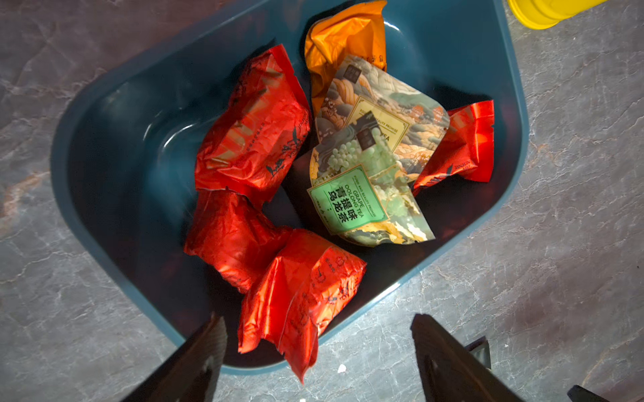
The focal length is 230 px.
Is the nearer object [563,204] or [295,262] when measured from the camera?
[295,262]

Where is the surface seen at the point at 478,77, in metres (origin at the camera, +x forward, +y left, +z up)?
(0.155, -0.109, 0.078)

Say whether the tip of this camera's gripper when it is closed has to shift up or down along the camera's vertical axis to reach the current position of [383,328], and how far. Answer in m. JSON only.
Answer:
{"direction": "down", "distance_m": 0.074}

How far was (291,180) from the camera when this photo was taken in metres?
0.171

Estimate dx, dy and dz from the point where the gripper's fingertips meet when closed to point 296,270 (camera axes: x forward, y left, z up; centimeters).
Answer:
(2.6, 1.3, 1.5)

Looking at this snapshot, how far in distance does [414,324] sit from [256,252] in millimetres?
94

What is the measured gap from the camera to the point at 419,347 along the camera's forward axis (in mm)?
90

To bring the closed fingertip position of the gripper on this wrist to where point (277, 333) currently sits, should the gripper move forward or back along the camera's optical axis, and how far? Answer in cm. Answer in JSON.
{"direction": "forward", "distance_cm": 2.1}

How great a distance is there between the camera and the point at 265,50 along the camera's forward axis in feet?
0.449

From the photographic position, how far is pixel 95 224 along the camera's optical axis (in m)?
0.103

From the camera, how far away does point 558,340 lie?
30.6cm

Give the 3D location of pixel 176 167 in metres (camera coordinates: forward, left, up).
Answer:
(0.158, 0.100, 0.021)

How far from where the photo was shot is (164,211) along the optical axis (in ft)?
0.506

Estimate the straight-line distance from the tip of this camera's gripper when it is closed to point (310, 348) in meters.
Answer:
0.019

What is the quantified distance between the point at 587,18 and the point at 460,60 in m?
0.195

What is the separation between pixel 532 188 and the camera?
0.809 feet

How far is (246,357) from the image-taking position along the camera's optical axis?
0.438 feet

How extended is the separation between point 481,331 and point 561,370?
0.180m

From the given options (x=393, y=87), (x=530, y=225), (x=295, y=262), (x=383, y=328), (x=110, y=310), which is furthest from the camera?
(x=530, y=225)

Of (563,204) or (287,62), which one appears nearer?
(287,62)

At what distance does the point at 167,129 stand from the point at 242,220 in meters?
0.076

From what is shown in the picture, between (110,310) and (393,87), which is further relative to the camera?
(110,310)

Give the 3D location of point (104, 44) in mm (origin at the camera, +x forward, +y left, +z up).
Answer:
(141, 134, 91)

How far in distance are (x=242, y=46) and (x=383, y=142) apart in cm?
9.0

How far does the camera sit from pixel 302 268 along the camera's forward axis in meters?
0.122

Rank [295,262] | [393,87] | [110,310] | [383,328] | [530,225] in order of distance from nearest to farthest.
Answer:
1. [295,262]
2. [393,87]
3. [110,310]
4. [383,328]
5. [530,225]

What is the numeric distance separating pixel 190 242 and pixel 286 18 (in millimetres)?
138
